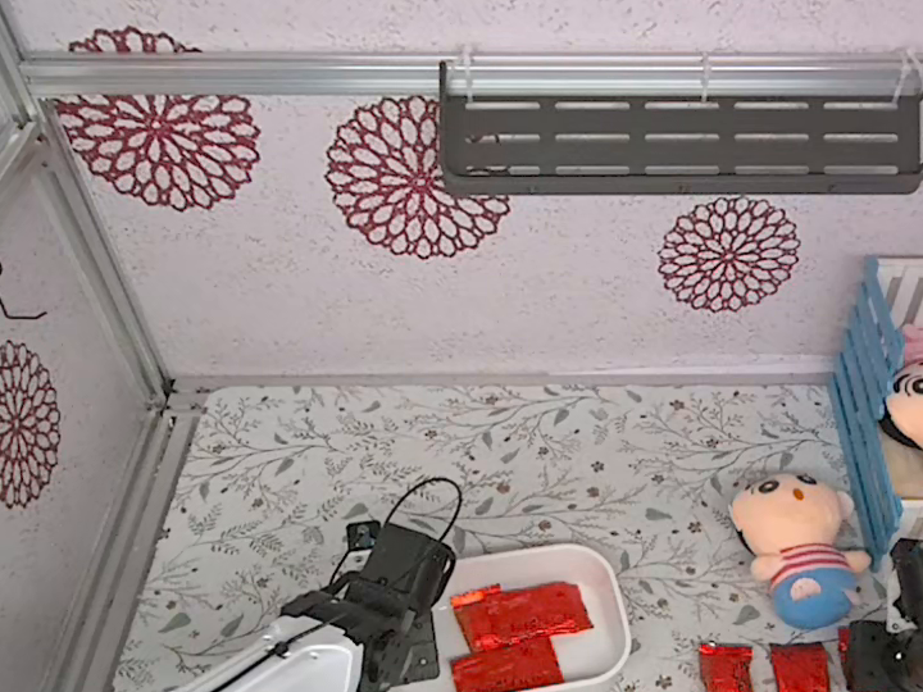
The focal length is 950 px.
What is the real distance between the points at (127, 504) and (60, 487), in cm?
11.5
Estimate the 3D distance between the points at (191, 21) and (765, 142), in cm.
57.3
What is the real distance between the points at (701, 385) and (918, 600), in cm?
51.4
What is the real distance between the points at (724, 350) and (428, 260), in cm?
40.6
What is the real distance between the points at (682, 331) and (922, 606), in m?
0.558
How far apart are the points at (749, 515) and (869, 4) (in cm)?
52.1
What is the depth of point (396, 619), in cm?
68.6
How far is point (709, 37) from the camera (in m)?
0.943
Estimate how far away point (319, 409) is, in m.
1.218
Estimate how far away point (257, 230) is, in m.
1.109
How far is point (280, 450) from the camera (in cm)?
117.4
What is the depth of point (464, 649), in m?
0.991
